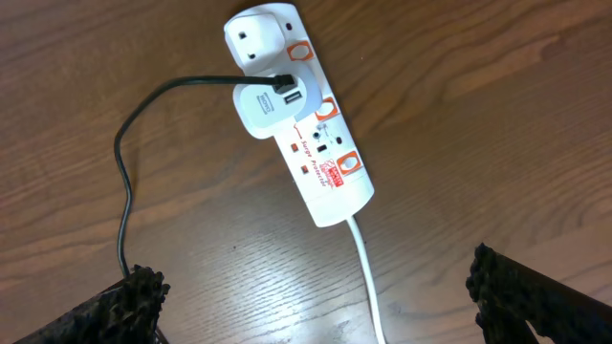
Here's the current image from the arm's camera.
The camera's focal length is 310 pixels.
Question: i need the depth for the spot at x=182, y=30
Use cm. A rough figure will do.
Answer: It's about 29 cm away.

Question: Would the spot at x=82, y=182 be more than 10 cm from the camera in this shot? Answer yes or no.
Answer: yes

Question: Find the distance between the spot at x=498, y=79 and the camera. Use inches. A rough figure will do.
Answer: Around 12 in.

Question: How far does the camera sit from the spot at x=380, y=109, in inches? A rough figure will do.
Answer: The depth is 12 in.

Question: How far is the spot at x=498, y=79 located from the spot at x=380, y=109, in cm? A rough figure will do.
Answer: They're about 12 cm apart.

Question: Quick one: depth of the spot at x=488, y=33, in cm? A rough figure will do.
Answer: The spot at x=488, y=33 sits about 30 cm away.

